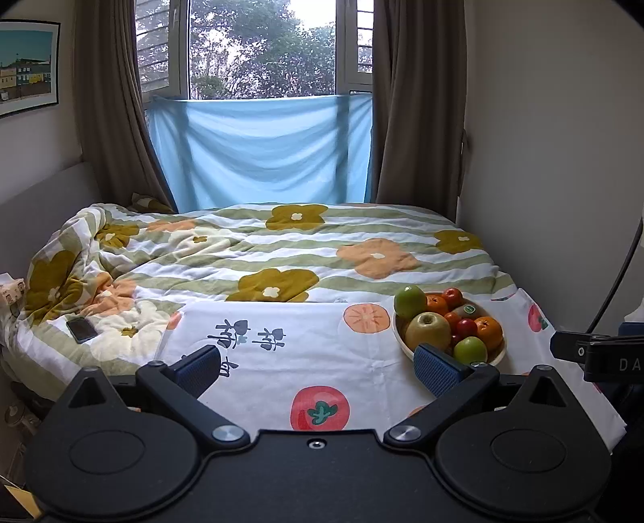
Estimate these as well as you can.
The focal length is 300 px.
Q: What is the distance between the camera and the bowl at pixel (x=499, y=351) (centimetres)? Tell me briefly.
A: 40.0 cm.
Q: For this image, determine the depth of the surface at (x=129, y=279). Report lengths in centimetres. Tell me briefly.
A: Its depth is about 96.2 cm.
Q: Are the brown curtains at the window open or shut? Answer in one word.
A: Open
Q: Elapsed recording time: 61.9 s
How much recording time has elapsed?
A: 61.9 seconds
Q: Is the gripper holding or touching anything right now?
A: No, the gripper's jaws are open and empty.
Q: Farther one, the surface at (x=366, y=307) or the surface at (x=407, y=297)? Tell me briefly.
A: The surface at (x=366, y=307) is farther.
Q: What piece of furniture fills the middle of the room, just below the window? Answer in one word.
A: Bed
